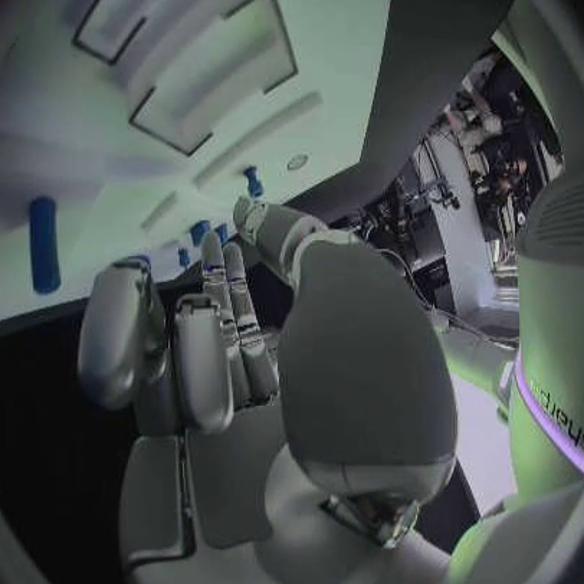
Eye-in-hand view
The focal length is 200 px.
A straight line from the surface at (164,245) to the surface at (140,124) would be 182mm long.
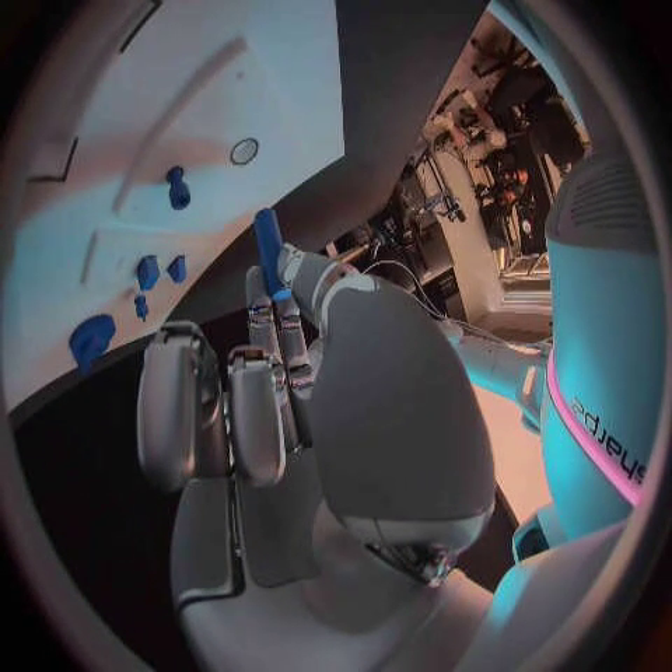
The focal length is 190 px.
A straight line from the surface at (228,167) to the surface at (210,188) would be 20mm long.
